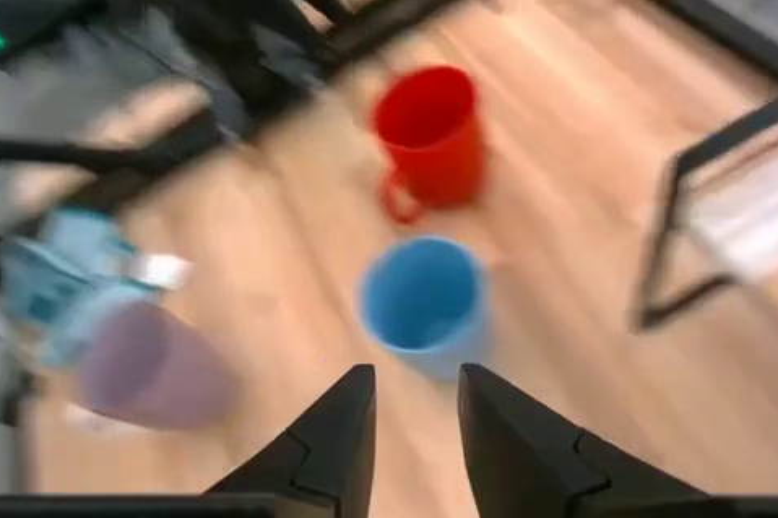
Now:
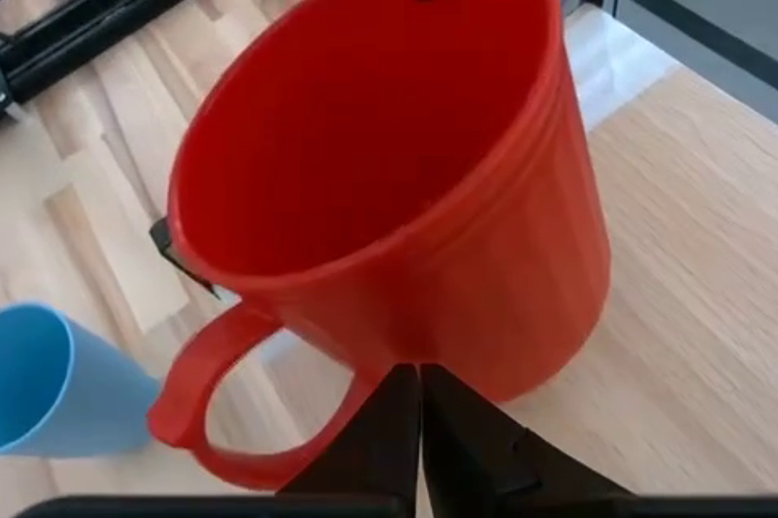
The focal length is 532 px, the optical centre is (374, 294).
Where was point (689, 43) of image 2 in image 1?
out of view
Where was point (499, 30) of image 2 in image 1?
out of view
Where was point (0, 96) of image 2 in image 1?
[306, 75]
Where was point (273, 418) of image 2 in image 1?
[600, 365]
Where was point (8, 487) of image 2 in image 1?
hidden
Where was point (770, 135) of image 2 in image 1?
out of view
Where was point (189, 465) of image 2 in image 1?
hidden
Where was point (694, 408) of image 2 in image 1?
out of view
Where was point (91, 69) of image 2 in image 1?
[382, 57]
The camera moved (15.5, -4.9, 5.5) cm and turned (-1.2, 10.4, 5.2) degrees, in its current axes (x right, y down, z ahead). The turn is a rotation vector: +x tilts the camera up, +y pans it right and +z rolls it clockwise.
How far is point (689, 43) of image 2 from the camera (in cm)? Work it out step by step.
Match in image 1: out of view, so can't triangulate
Depth by eye ≈ 136.2 cm
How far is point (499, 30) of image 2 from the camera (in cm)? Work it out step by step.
Match in image 1: out of view, so can't triangulate
Depth by eye ≈ 11.7 cm
